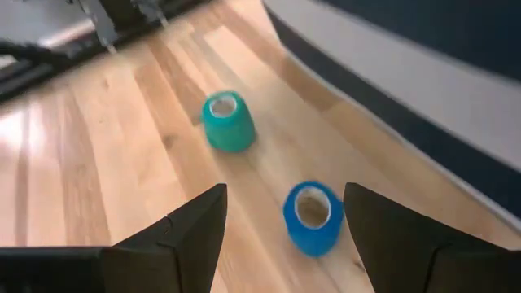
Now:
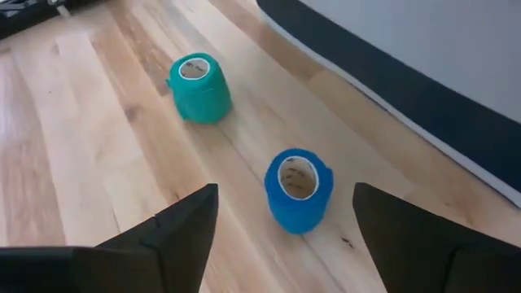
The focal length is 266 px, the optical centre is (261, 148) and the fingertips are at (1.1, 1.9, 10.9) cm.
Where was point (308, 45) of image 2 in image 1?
[325, 78]
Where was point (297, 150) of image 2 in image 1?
[314, 183]
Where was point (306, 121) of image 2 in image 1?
[324, 151]
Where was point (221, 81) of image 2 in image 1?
[246, 117]
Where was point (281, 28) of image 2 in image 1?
[300, 62]
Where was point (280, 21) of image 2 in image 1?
[299, 55]
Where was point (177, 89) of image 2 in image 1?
[208, 124]
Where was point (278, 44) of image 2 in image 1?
[298, 76]
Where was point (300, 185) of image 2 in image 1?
[315, 214]
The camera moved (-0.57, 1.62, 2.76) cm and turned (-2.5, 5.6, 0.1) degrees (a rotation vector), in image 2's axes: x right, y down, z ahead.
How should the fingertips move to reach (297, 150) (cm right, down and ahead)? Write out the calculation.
In image 1: (314, 183)
Lens distortion: small
Corrected for the turn = (314, 183) rotated by (2.5, -5.6, -0.1) degrees = (287, 171)
Shift in y = 171 - 150 = 21 px
Pixels from centre = 171 - 148 = 23 px
Depth = (focal length × move down - pixels from centre × move ahead) / shift = (266 × 1.62 - 23 × 2.76) / 21 = (430.92 - 63.48) / 21 = 367.44 / 21 = 17.5 cm
Right of the camera = (x - centre x) × depth / focal length = (297 - 261) × 17.5 / 266 = 2.4 cm
Down from the camera = (y - centre y) × depth / focal length = (150 - 148) × 17.5 / 266 = 0.1 cm
Offset = (right, down, depth) - fingertips = (2.4, 0.1, 17.5) - (1.1, 1.9, 10.9) = (1.3, -1.8, 6.6) cm
Between the fingers? no
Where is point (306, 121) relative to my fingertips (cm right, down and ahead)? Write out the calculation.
In image 1: (324, 151)
Lens distortion: small
Corrected for the turn = (324, 151) rotated by (2.5, -5.6, -0.1) degrees = (297, 139)
Shift in y = 139 - 121 = 18 px
Pixels from centre = 139 - 148 = -9 px
Depth = (focal length × move down - pixels from centre × move ahead) / shift = (266 × 1.62 - (-9) × 2.76) / 18 = (430.92 - (-24.84)) / 18 = 455.76 / 18 = 25.3 cm
Right of the camera = (x - centre x) × depth / focal length = (306 - 261) × 25.3 / 266 = 4.3 cm
Down from the camera = (y - centre y) × depth / focal length = (121 - 148) × 25.3 / 266 = -2.6 cm
Offset = (right, down, depth) - fingertips = (4.3, -2.6, 25.3) - (1.1, 1.9, 10.9) = (3.2, -4.5, 14.4) cm
Between the fingers? no
